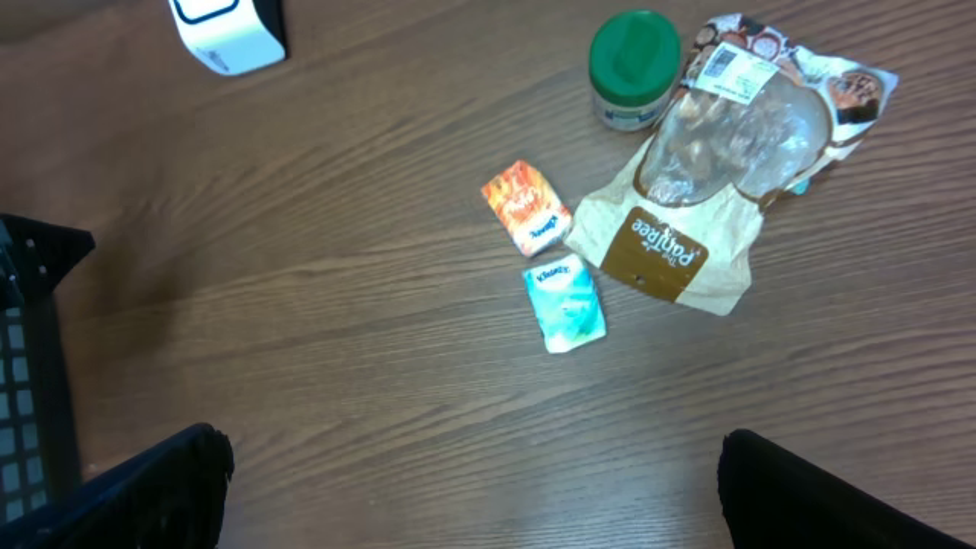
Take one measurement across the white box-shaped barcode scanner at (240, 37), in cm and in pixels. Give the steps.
Real size ≈ 9.6 cm
Edges: (182, 37), (282, 37)
Size in pixels = 282 - 182 = 100 px
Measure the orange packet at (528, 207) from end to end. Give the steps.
Real size ≈ 7.8 cm
Edges: (502, 172), (553, 242)
Size in pixels = √((553 - 502)² + (242 - 172)²) = 87 px
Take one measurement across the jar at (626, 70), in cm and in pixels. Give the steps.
Real size ≈ 6.2 cm
Edges: (589, 70), (677, 70)
Size in pixels = 677 - 589 = 88 px
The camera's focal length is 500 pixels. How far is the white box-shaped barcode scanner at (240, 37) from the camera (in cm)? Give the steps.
Depth = focal length × real size / size in pixels = 500 × 9.6 / 100 = 48.0 cm
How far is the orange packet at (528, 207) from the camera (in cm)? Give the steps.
Depth = focal length × real size / size in pixels = 500 × 7.8 / 87 = 44.8 cm
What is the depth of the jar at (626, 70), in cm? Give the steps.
Depth = focal length × real size / size in pixels = 500 × 6.2 / 88 = 35.2 cm
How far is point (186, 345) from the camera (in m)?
0.545
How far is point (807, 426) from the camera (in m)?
0.391
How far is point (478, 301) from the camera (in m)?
0.465
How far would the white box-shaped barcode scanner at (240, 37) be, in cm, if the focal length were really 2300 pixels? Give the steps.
Depth = focal length × real size / size in pixels = 2300 × 9.6 / 100 = 220.8 cm
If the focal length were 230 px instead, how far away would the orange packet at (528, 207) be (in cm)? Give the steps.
Depth = focal length × real size / size in pixels = 230 × 7.8 / 87 = 20.6 cm
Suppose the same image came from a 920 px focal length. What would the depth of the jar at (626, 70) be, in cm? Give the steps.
Depth = focal length × real size / size in pixels = 920 × 6.2 / 88 = 64.8 cm
